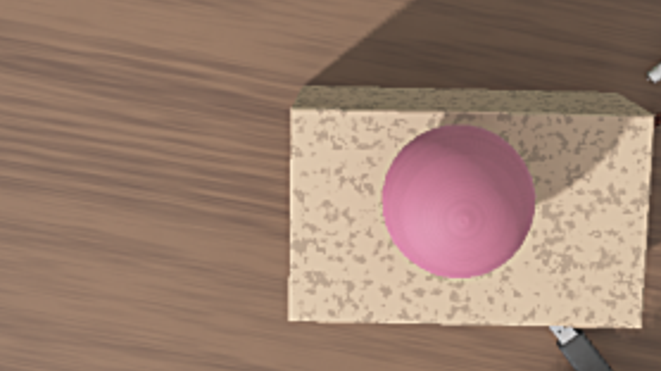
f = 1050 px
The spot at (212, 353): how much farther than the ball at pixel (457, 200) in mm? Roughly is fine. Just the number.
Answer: 148
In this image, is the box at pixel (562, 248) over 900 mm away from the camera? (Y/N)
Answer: N
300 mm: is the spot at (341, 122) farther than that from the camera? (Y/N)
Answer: Y
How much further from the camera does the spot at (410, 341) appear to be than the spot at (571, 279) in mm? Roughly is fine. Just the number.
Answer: 80
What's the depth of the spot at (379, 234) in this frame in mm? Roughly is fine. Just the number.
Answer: 420
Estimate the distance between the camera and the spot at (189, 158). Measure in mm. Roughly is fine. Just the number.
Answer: 486
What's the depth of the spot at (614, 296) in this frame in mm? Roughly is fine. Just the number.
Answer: 422
